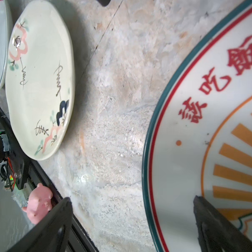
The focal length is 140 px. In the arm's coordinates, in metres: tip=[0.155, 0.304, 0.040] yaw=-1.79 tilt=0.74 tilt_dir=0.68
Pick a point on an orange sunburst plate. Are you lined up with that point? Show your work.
Orange sunburst plate: at (251, 132)
Going straight down, the gripper lands at: (143, 194)
Error right in the image ≈ 0.064 m
Error up in the image ≈ 0.046 m
Image right, in the arm's axes = (cos(yaw), sin(yaw)) = (cos(-1.79), sin(-1.79)) = (-0.217, -0.976)
Image up, in the arm's axes = (-sin(yaw), cos(yaw)) = (0.976, -0.217)
Move = error right × image right + error up × image up = 0.064 × (-0.217, -0.976) + 0.046 × (0.976, -0.217) = (0.031, -0.072) m
Goal = tip + move = (0.155, 0.304) + (0.031, -0.072) = (0.186, 0.232) m
Distance to move = √(0.031² + (-0.072)²) = 0.078 m
Lined up (within 0.02 m)? 0.078 ≥ 0.02, so no
